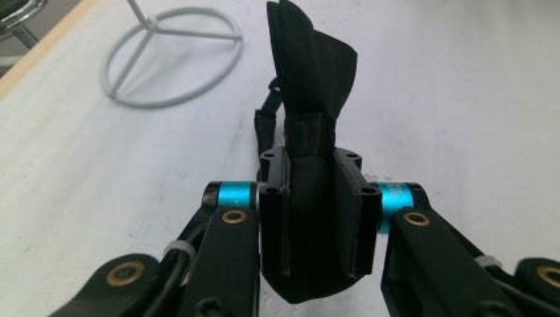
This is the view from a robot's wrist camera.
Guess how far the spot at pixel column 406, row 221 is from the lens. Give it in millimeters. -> 69
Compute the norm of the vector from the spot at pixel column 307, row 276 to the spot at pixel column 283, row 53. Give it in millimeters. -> 65
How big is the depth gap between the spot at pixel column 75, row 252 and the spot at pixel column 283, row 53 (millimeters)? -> 97
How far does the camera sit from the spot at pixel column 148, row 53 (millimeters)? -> 279
